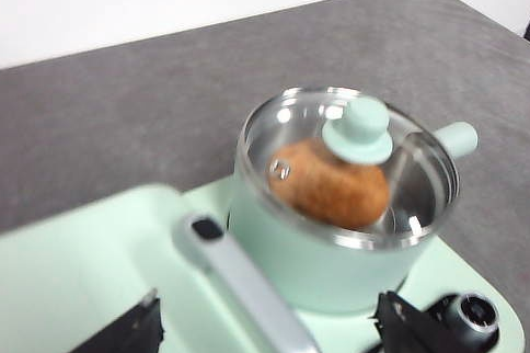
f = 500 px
**Question:** Would you be wrong to say the small mint-green knob at (x=358, y=139) is in neither the centre nor the left of the picture?
(1) yes (2) no
**Answer:** (2)

**Question:** In the picture, is moving to the small mint-green knob at (x=358, y=139) from the centre a move towards or away from the right edge?
(1) away from (2) towards
**Answer:** (2)

